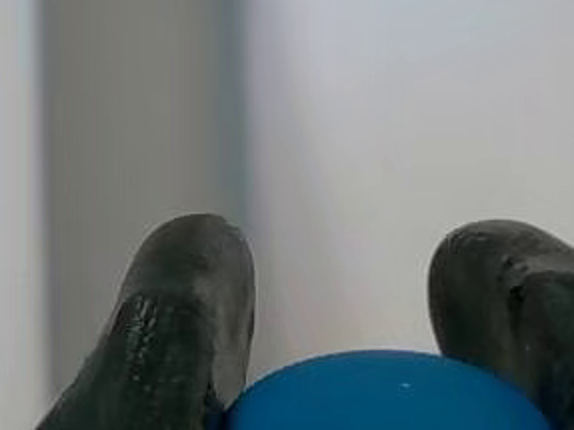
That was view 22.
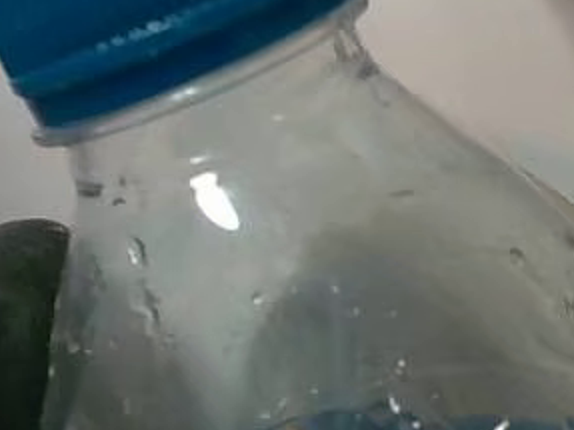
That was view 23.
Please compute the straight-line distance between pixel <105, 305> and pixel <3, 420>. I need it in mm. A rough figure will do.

13 millimeters.

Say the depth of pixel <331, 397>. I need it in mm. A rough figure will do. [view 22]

69 millimeters.

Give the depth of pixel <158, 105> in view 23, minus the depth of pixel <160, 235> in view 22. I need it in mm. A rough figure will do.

-31 millimeters.

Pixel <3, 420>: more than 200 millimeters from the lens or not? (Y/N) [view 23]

N.

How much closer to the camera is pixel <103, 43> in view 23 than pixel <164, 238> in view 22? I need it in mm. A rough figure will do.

32 millimeters.

